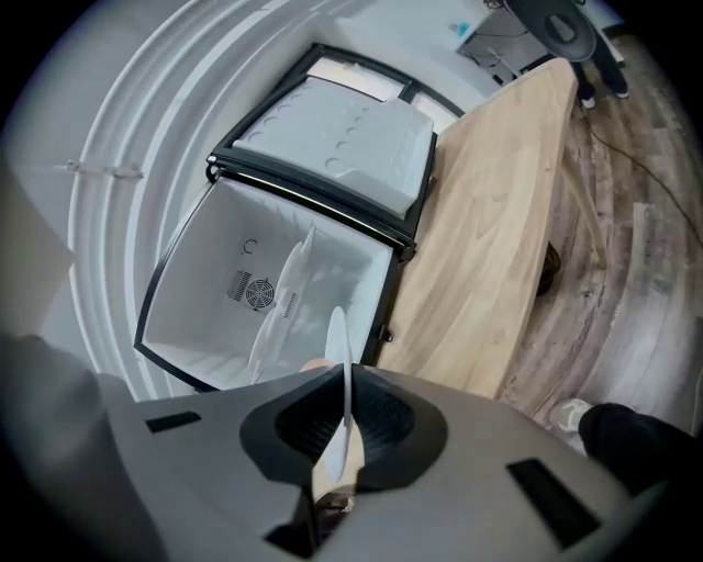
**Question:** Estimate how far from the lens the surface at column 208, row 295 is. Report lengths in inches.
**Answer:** 15.0

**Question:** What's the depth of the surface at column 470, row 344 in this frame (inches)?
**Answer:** 6.2

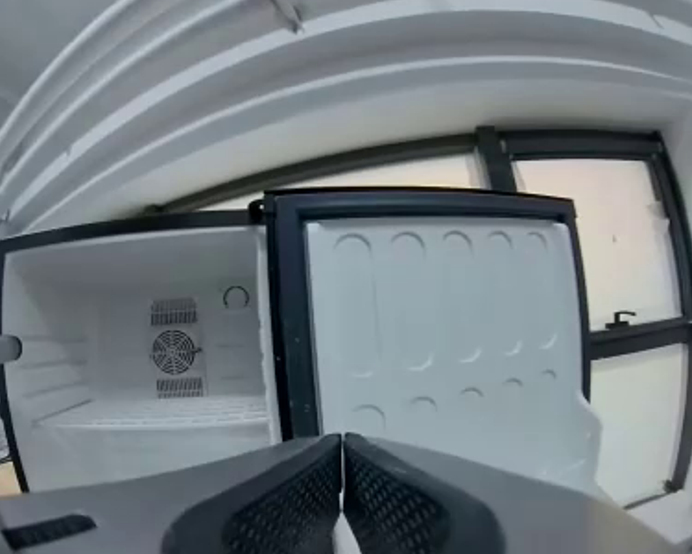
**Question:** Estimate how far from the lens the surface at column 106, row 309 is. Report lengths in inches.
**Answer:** 17.2

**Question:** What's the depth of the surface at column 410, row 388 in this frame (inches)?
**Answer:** 11.0

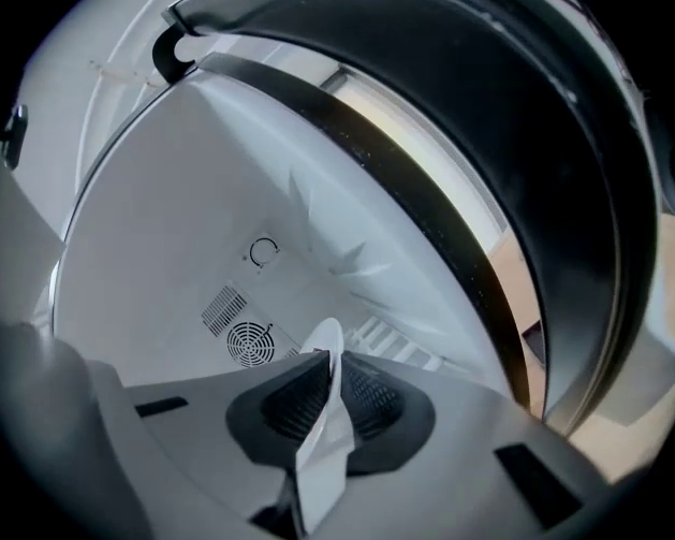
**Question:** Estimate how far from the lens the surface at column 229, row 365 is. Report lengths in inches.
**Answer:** 8.9

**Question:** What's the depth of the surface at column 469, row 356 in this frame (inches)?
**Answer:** 2.4

